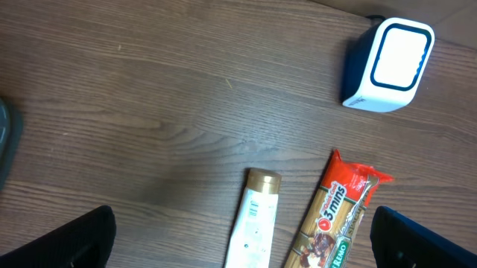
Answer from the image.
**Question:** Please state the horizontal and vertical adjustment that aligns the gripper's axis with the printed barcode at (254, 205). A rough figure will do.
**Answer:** 0.02 m to the right, 0.17 m down.

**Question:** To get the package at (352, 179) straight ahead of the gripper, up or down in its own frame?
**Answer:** Down.

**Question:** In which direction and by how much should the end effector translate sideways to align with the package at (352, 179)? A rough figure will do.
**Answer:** 0.17 m to the right.

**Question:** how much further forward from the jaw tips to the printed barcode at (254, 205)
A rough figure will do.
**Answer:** 0.19 m.

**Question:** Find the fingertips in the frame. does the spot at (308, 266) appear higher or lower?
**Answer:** Lower.

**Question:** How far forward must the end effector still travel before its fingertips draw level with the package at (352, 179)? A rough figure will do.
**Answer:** 0.22 m.

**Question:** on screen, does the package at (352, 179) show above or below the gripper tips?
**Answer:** Above.

